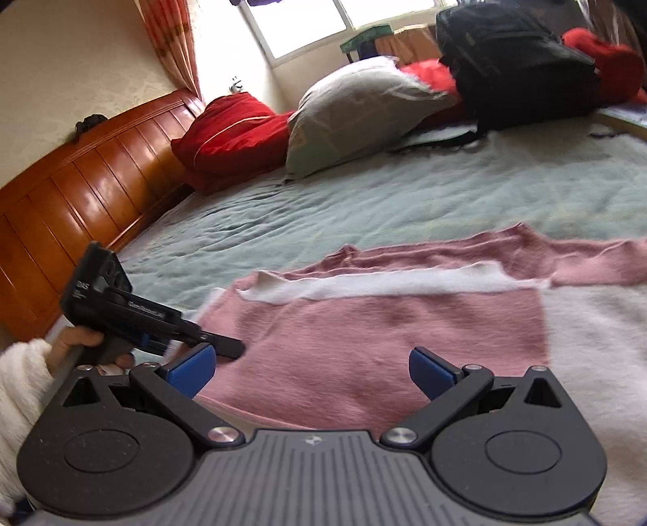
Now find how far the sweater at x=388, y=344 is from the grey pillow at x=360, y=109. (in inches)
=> 24.2 inches
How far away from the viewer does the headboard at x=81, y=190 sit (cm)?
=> 90.4 centimeters
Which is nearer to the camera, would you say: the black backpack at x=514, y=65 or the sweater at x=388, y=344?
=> the sweater
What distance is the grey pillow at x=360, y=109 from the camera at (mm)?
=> 620 millimeters
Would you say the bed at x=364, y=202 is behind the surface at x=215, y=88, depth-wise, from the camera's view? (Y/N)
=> N
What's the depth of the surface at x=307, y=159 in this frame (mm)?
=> 695 millimeters
